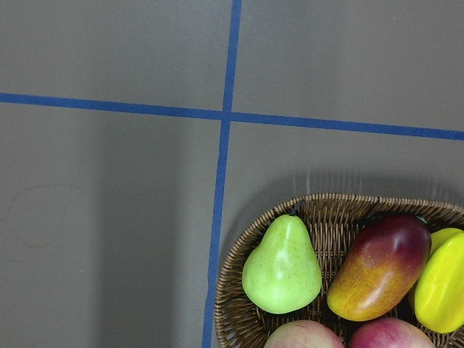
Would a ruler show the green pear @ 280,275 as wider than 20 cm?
No
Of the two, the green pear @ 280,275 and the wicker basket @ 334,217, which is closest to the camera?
Looking at the green pear @ 280,275 and the wicker basket @ 334,217, what sits nearer the lens is the green pear.
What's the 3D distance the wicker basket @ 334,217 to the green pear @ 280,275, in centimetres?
The green pear @ 280,275 lies at a distance from the wicker basket @ 334,217 of about 9.6 cm.
